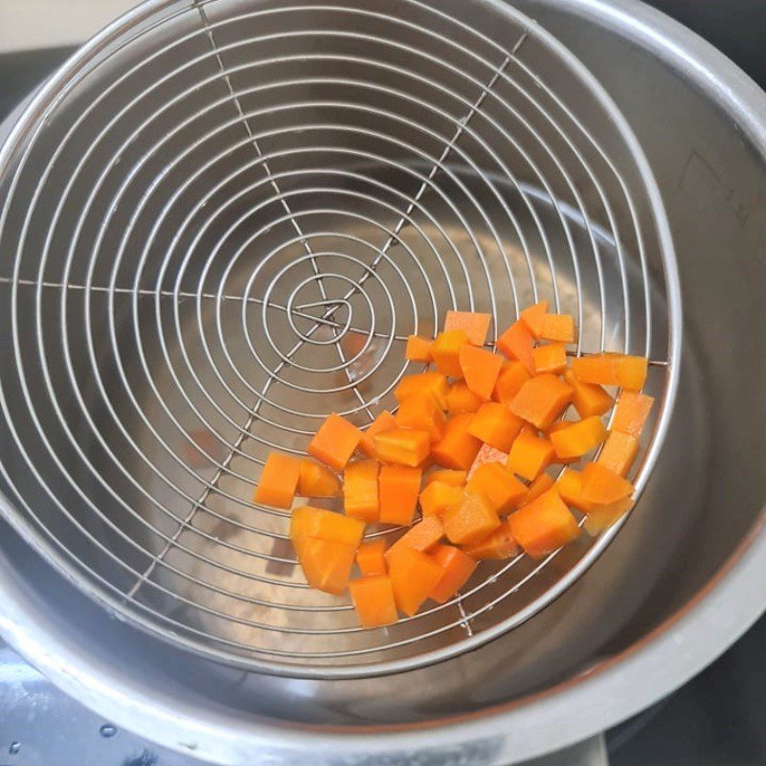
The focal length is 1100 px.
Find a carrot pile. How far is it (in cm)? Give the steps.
Position in the image: (466, 462)
Edge pixels: (297, 554), (644, 365)
Span in the image = √((644 − 297)² + (554 − 365)²) = 395 px
Actual span ≈ 11.5 cm
Distance = focal length × actual span / span in the image = 1100 × 11.5 / 395 = 32.0 cm
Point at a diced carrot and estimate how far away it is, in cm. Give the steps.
Position in the image: (326, 526)
Edge pixels: (290, 519), (363, 533)
Span in the image = √((363 − 290)² + (533 − 519)²) = 74 px
Actual span ≈ 2.1 cm
Distance = focal length × actual span / span in the image = 1100 × 2.1 / 74 = 31.2 cm
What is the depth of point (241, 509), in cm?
35.0
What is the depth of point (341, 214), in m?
0.385
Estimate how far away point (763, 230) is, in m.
0.324
